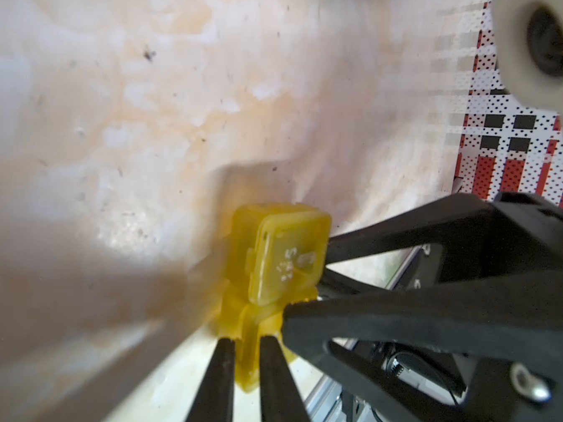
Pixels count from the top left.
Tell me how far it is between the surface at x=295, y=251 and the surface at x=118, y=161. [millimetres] 67
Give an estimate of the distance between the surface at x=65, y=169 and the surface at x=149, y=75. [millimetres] 30
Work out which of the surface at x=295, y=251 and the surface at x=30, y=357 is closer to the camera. surface at x=30, y=357
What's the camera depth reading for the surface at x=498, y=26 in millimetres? 104
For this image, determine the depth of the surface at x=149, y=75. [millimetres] 68
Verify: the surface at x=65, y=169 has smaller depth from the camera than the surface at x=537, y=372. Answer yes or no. Yes
